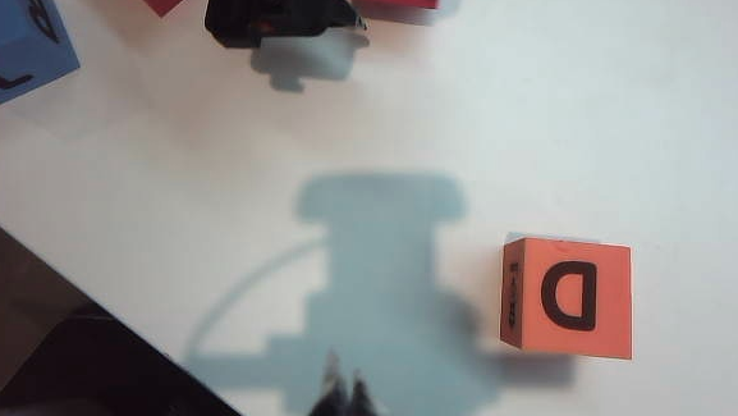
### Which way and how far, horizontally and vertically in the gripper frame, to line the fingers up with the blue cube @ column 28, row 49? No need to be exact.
19 centimeters to the left, 2 centimeters down.

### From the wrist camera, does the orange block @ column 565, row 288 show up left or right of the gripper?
Right.

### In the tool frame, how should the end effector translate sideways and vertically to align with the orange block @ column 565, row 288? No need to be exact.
8 centimeters to the right, 11 centimeters down.

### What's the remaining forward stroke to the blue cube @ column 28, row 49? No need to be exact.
22 centimeters.

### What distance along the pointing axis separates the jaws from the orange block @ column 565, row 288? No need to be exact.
14 centimeters.

